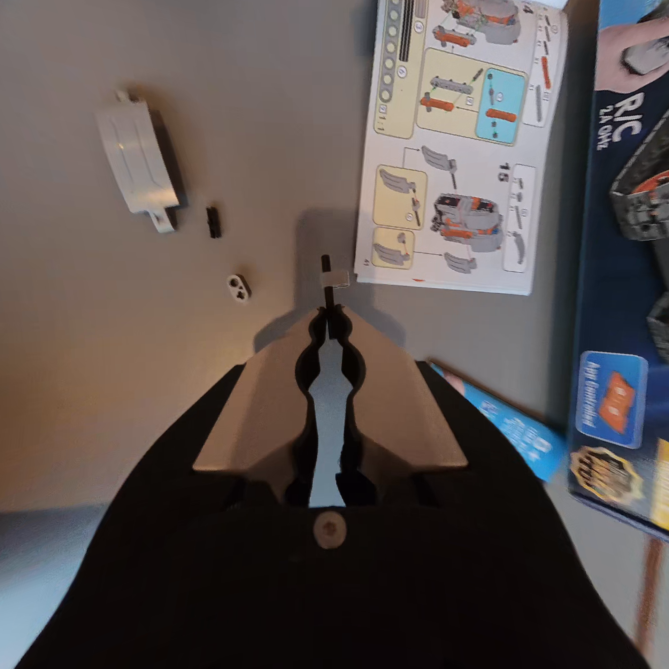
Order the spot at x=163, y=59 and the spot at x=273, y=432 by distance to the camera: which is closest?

spot at x=273, y=432

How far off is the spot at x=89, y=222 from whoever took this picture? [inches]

5.9

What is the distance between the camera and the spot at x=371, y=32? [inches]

6.6

